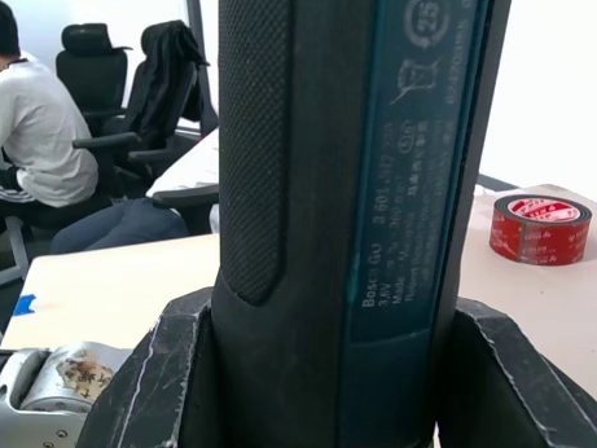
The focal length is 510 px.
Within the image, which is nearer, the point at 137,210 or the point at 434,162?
the point at 434,162

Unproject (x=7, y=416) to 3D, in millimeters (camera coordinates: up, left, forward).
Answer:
(-98, 148, 250)

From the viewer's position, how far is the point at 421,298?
0.210 ft

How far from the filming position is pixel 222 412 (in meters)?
0.077

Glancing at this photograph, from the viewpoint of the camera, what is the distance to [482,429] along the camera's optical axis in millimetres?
66

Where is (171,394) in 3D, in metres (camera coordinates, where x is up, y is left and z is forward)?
(-0.020, 0.015, 0.058)

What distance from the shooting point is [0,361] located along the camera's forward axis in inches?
10.61

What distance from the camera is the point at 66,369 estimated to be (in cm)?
26.2

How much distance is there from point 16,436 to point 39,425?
16 millimetres

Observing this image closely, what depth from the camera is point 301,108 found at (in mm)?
56

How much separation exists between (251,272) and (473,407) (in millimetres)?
36

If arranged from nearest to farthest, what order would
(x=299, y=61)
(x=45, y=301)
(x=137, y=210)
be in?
(x=299, y=61) → (x=45, y=301) → (x=137, y=210)

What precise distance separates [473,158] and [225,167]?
0.030 metres

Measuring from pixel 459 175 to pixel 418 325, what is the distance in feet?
0.064

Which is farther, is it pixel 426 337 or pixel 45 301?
pixel 45 301

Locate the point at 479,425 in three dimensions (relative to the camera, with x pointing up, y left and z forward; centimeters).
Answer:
(-2.7, -2.4, 6.7)

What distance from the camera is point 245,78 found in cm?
5.9

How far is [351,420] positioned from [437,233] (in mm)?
27

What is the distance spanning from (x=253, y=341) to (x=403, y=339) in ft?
0.063

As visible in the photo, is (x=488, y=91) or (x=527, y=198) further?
(x=527, y=198)

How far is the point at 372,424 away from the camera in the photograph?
68 mm

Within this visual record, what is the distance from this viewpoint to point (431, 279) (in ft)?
0.208

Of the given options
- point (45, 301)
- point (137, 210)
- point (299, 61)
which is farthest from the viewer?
point (137, 210)
